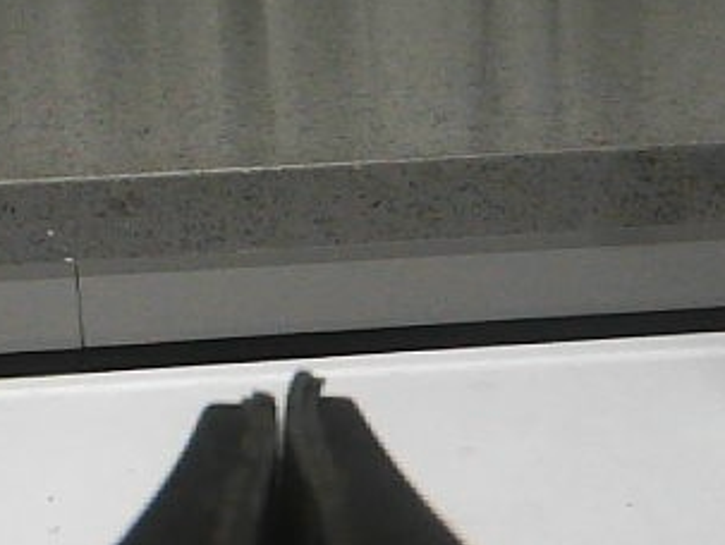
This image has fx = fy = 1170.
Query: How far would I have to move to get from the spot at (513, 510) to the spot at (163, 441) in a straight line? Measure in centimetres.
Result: about 14.4 cm
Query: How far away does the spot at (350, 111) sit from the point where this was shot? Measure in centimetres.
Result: about 57.6 cm
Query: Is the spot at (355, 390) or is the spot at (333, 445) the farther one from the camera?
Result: the spot at (355, 390)
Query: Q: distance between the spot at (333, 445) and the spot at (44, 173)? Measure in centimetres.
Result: about 41.5 cm
